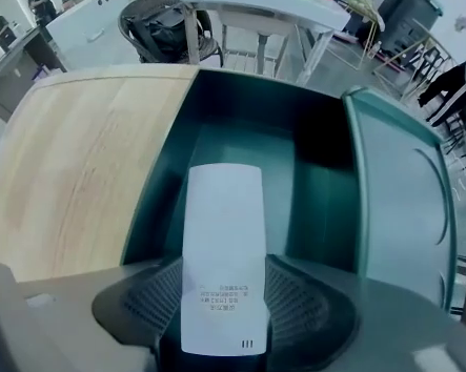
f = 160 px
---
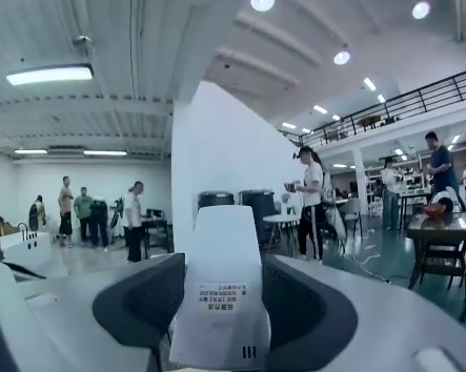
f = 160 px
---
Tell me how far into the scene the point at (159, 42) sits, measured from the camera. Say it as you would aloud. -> One thousand two hundred seven millimetres.
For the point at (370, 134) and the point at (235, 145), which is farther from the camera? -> The point at (370, 134).
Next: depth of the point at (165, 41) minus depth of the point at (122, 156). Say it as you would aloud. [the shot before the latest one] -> Four hundred ten millimetres.
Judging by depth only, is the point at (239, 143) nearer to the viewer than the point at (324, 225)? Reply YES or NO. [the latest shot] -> NO.
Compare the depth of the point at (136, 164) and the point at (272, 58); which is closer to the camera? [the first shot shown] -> The point at (136, 164).
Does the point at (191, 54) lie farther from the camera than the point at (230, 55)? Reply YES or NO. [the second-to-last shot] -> NO.
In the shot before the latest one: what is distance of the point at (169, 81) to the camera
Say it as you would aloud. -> One hundred seventy millimetres.
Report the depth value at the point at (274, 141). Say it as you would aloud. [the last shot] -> Three thousand nine hundred twenty-one millimetres.
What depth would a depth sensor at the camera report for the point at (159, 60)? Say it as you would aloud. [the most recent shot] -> One thousand four hundred fifty-nine millimetres.
